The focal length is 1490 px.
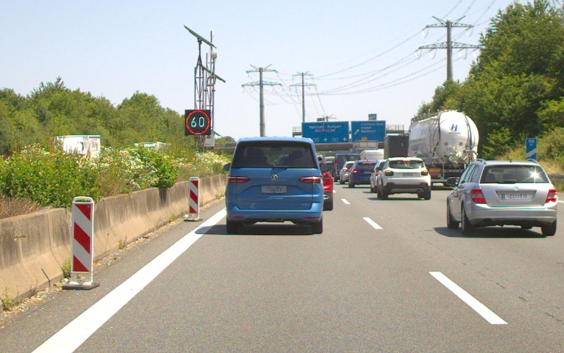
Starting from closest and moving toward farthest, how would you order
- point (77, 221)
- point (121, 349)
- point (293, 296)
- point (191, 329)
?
point (121, 349)
point (191, 329)
point (293, 296)
point (77, 221)

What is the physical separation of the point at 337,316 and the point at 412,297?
71.1 inches

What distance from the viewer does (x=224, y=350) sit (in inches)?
460

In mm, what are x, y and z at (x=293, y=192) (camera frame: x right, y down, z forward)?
(210, 300, 28195)

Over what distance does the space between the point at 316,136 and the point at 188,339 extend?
54.8ft

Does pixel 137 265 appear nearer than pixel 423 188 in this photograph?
Yes

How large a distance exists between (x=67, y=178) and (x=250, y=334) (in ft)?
25.1

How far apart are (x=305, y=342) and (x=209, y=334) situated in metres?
0.89

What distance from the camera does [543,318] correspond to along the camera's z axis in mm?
13931

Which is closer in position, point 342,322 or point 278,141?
point 342,322

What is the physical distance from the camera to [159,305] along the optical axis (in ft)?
49.0

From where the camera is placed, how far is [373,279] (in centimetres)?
1831

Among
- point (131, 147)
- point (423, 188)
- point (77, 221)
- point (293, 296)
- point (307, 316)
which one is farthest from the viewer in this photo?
point (423, 188)

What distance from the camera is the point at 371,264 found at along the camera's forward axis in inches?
810

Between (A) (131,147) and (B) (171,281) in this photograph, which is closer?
(B) (171,281)

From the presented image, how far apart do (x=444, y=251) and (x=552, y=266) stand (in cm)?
354

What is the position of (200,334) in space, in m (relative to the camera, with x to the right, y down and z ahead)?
(-0.69, 1.33, 12.62)

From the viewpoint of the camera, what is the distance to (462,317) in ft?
45.9

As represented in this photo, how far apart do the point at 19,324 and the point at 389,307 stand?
385cm

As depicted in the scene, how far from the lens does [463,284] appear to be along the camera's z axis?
57.6 feet

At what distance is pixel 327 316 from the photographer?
46.3 ft

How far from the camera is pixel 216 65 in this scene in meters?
70.6

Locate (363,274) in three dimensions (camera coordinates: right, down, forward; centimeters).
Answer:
(104, 123, 1900)
